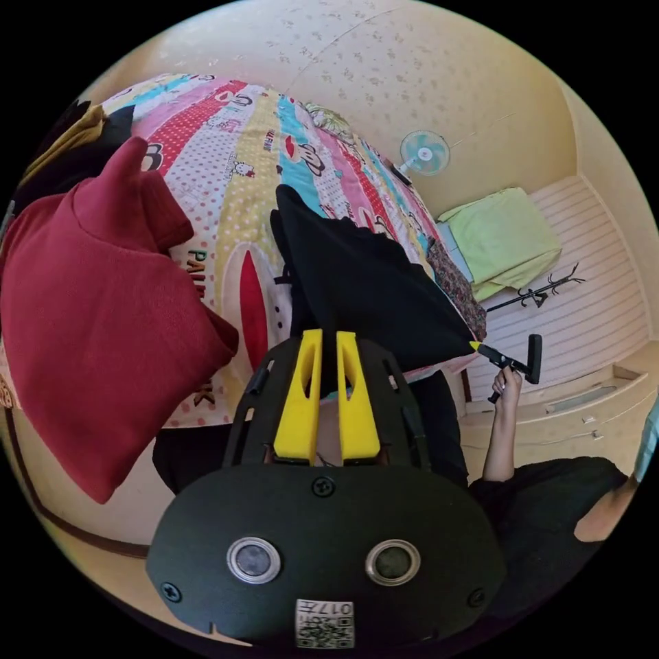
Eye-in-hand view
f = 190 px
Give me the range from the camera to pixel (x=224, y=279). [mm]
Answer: 200mm
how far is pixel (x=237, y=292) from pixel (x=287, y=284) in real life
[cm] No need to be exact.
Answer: 7cm
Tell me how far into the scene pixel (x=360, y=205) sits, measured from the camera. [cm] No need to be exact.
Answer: 52cm
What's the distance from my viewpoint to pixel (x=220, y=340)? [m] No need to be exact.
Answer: 0.11m
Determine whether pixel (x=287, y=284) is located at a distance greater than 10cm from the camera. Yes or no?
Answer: yes
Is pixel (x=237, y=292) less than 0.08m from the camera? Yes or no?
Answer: no
